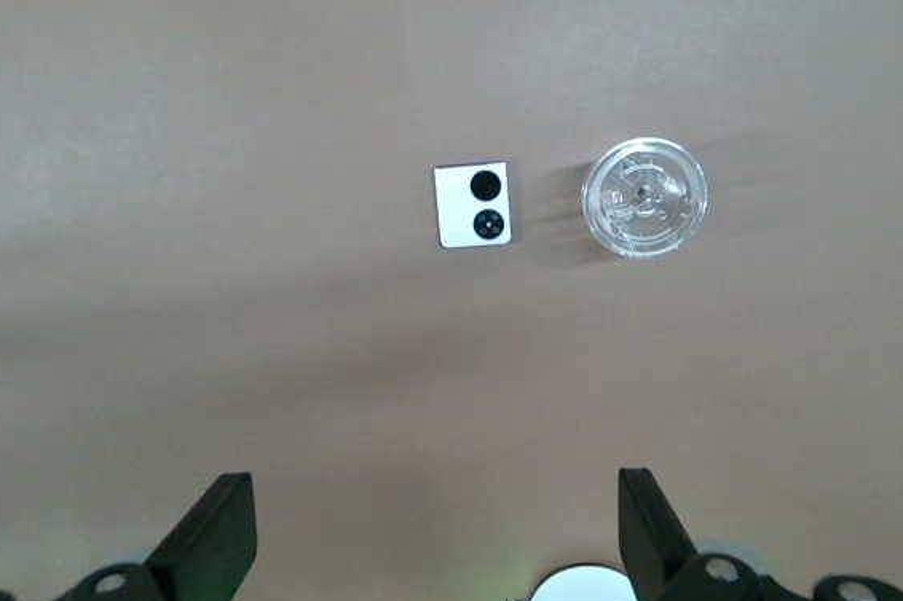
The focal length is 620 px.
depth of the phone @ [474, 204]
~64.5 cm.
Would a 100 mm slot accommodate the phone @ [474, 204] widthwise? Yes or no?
Yes.
